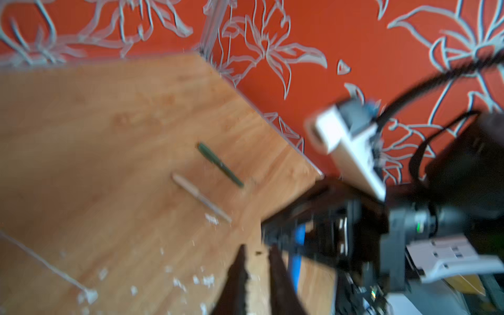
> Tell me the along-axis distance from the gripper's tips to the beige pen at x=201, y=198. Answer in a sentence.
Looking down the gripper's axis, the fingertips are behind the beige pen at x=201, y=198 by 20.9 centimetres.
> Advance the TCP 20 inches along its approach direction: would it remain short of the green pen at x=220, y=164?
No
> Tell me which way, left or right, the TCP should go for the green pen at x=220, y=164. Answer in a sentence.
The green pen at x=220, y=164 is positioned to the gripper's left.
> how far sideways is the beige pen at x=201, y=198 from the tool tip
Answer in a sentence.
The horizontal offset in the image from the tool tip to the beige pen at x=201, y=198 is 10.3 centimetres left.
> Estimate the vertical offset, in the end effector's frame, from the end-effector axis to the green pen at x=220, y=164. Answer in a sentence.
The up/down move of the end effector in its own frame that lines it up with the green pen at x=220, y=164 is 12.1 centimetres down.
